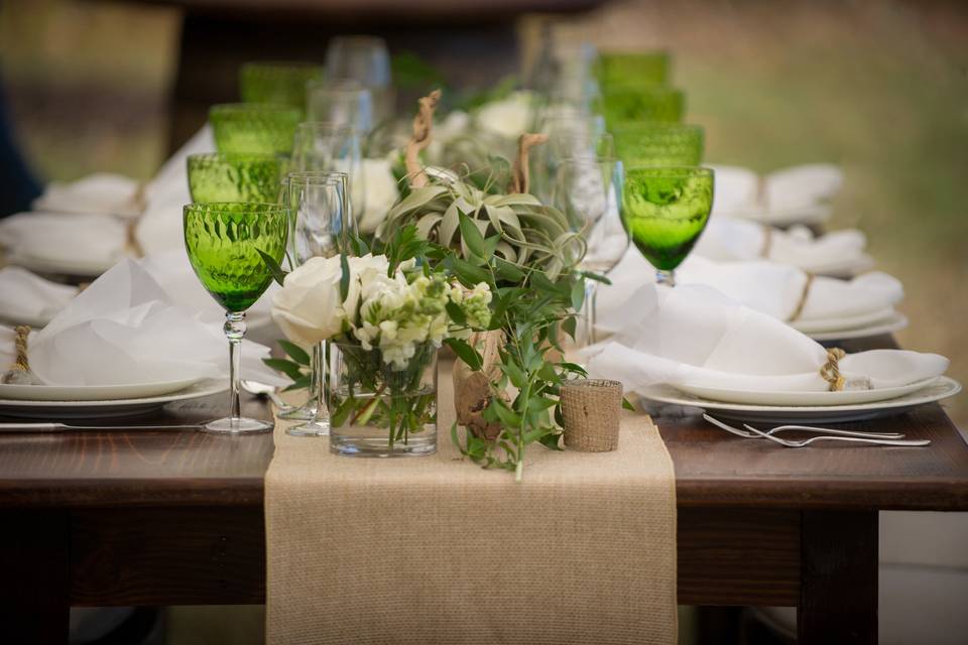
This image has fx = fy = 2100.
- How long is the stacked white plate located at (808, 400) in reality? Use a full sentence.
- The longest measurement of the stacked white plate located at (808, 400) is around 0.26 meters.
- please estimate depth for the stacked white plate located at (808, 400)
Use a full sentence.
- Looking through the camera, the stacked white plate located at (808, 400) is about 1.74 meters away.
- If you measured straight from the stemmed water glass located at (308, 242) to the white folded napkin located at (734, 348) with a ruler, what would you get? Use a full sentence.
- The stemmed water glass located at (308, 242) and the white folded napkin located at (734, 348) are 0.38 meters apart.
- Tell me which is bigger: the green glass goblet located at (234, 277) or the white folded napkin located at (734, 348). Use a full sentence.
- By real-world size, the winner out of the green glass goblet located at (234, 277) and the white folded napkin located at (734, 348) is the white folded napkin.
